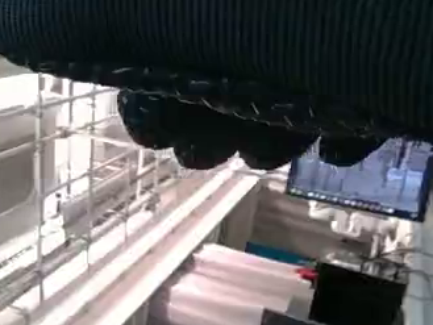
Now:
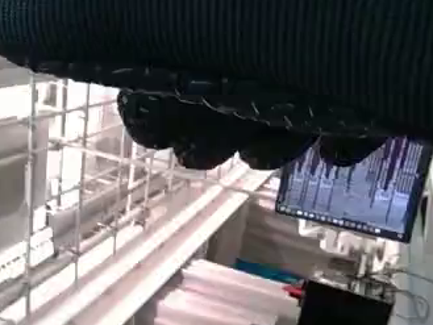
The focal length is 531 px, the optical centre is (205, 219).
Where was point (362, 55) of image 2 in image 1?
on the gripper
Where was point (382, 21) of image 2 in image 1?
on the gripper
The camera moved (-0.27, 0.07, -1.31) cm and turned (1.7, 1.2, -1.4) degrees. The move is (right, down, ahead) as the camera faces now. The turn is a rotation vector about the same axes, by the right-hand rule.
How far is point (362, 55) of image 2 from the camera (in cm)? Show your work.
Same point in image 1: it moves with the camera, so can't triangulate
Depth: about 6.0 cm
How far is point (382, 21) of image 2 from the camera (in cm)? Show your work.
Same point in image 1: it moves with the camera, so can't triangulate
Depth: about 5.8 cm
